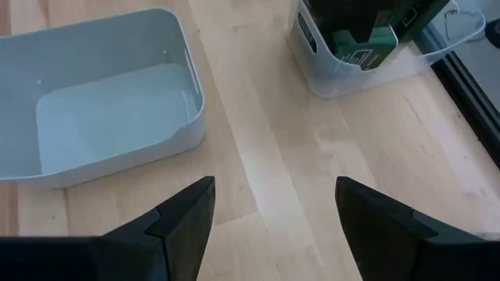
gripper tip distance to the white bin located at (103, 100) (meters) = 0.28
